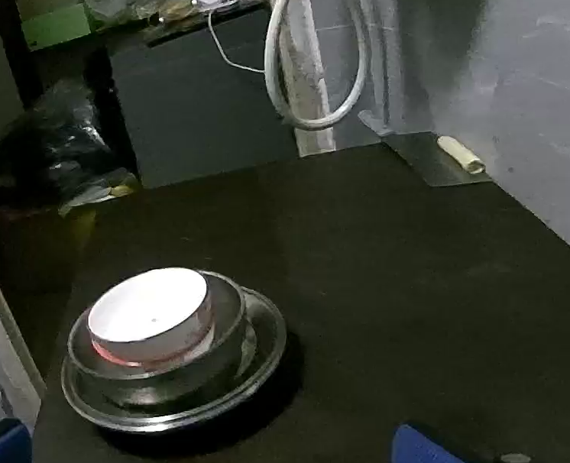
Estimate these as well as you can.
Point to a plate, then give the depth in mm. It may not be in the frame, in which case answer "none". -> column 267, row 361, 365 mm
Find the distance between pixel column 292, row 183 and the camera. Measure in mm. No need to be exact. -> 711 mm.
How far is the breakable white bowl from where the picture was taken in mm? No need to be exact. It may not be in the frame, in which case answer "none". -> 355 mm.
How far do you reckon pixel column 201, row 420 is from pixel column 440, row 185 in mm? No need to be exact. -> 423 mm.
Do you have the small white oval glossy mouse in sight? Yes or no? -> No.
